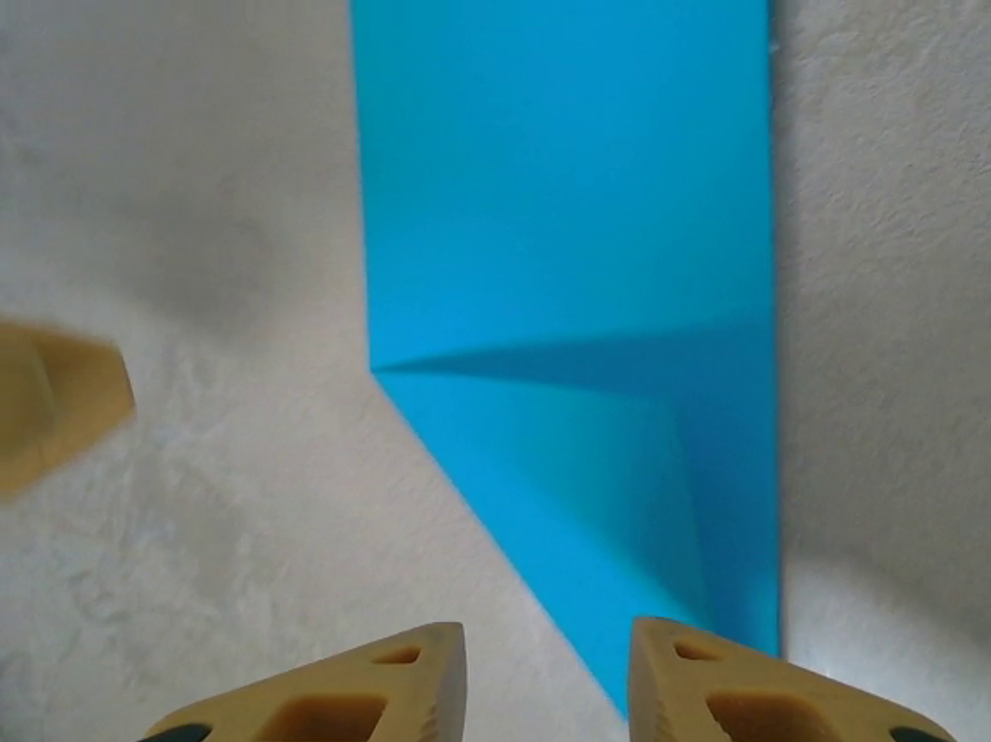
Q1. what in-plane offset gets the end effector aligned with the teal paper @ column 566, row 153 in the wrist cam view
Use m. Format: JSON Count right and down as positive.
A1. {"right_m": 0.003, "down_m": -0.058}

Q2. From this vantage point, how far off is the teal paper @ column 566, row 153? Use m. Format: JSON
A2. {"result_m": 0.130}

